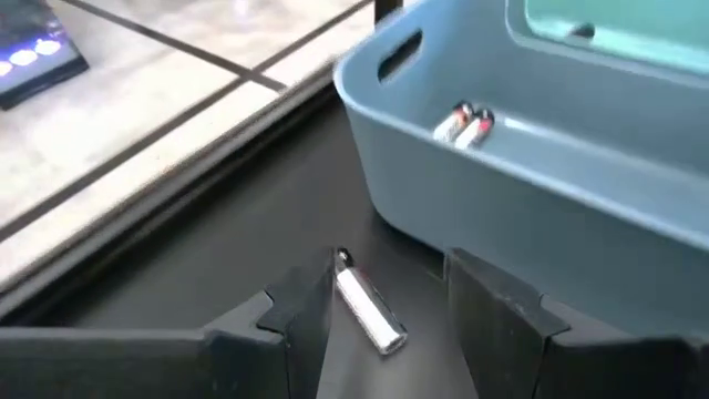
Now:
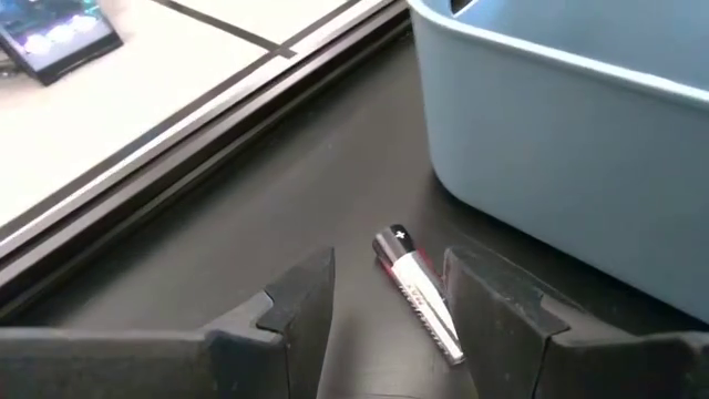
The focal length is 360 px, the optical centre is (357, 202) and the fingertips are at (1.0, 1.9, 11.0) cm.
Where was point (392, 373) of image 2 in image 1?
[334, 369]
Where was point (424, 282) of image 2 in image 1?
[361, 293]
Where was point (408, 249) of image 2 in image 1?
[348, 268]
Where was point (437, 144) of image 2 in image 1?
[375, 191]
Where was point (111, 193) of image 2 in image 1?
[109, 224]
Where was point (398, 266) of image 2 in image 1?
[340, 280]
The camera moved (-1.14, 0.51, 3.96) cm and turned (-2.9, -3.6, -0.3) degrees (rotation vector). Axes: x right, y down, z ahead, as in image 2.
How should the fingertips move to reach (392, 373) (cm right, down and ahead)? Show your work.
Same point in image 1: (334, 369)
Lens distortion: small
Without the rotation = (334, 369) rotated by (2.9, 3.6, 0.3) degrees = (356, 347)
Shift in x = 356 - 392 = -36 px
Pixels from centre = 356 - 357 = -1 px
Depth = (focal length × move right - pixels from centre × move ahead) / shift = (360 × (-1.14) - (-1) × 3.96) / (-36) = (-410.4 - (-3.96)) / (-36) = -406.44 / (-36) = 11.3 cm
Right of the camera = (x - centre x) × depth / focal length = (392 - 357) × 11.3 / 360 = 1.1 cm
Down from the camera = (y - centre y) × depth / focal length = (373 - 202) × 11.3 / 360 = 5.4 cm
From the fingertips = (right, down, depth) - fingertips = (1.1, 5.4, 11.3) - (1.0, 1.9, 11.0) = (0.1, 3.5, 0.3) cm
Between the fingers? no
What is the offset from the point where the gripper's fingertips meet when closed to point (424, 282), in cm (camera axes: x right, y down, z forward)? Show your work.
Same point in image 1: (361, 293)
Lens distortion: small
Without the rotation = (361, 293) rotated by (2.9, 3.6, 0.3) degrees = (383, 274)
Shift in x = 383 - 424 = -41 px
Pixels from centre = 383 - 357 = 26 px
Depth = (focal length × move right - pixels from centre × move ahead) / shift = (360 × (-1.14) - 26 × 3.96) / (-41) = (-410.4 - 102.96) / (-41) = -513.36 / (-41) = 12.5 cm
Right of the camera = (x - centre x) × depth / focal length = (424 - 357) × 12.5 / 360 = 2.3 cm
Down from the camera = (y - centre y) × depth / focal length = (282 - 202) × 12.5 / 360 = 2.8 cm
From the fingertips = (right, down, depth) - fingertips = (2.3, 2.8, 12.5) - (1.0, 1.9, 11.0) = (1.3, 0.9, 1.5) cm
Between the fingers? maybe
